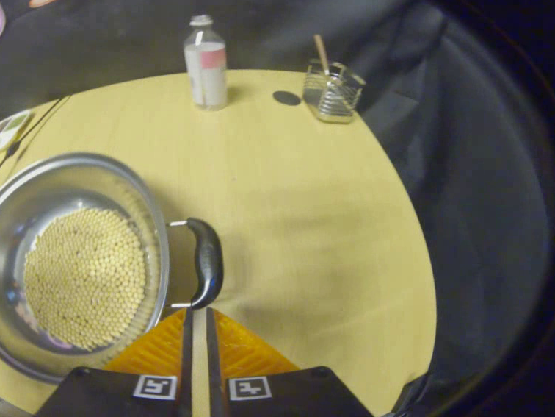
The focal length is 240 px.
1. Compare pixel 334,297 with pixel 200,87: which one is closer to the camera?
pixel 334,297
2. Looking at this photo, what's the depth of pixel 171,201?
~9.9 inches
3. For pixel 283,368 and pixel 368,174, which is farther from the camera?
pixel 368,174
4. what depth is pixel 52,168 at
~6.4 inches
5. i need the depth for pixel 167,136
~12.1 inches
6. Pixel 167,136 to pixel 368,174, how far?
~12.3 inches
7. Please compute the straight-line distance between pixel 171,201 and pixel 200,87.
~8.5 inches
